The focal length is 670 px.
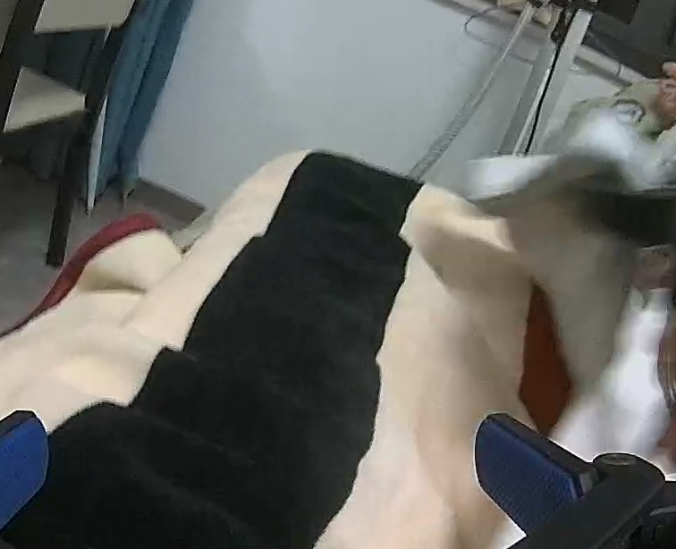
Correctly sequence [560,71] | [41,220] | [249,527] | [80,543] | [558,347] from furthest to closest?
1. [41,220]
2. [560,71]
3. [558,347]
4. [249,527]
5. [80,543]

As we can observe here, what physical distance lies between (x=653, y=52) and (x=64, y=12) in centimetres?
136.5

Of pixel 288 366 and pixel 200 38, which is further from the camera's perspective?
pixel 200 38

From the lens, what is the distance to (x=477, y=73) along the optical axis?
1.518 meters

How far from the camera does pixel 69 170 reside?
4.377 feet

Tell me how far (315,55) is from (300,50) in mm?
40

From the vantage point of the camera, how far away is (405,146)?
1.625 metres

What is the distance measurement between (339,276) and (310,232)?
0.128 ft

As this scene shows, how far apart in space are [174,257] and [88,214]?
1411mm

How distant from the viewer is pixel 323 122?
165.5cm

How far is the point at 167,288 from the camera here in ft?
0.961

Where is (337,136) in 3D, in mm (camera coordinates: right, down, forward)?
(2, -347, 1657)

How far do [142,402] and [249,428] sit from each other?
0.133ft

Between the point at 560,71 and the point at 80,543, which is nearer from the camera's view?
the point at 80,543

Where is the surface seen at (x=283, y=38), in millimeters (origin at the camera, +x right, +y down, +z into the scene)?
(-132, -601, 1618)

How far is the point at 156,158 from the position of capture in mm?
1793

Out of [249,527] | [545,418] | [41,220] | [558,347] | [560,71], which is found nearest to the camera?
[249,527]

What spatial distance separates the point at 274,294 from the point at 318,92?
4.604 feet

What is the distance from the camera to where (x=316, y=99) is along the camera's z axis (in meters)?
1.645

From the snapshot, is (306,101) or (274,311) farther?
(306,101)

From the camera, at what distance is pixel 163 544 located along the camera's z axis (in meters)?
0.182

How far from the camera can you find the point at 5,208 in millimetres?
1516

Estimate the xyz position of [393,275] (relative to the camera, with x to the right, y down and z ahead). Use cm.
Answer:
(3.4, 0.1, 40.8)
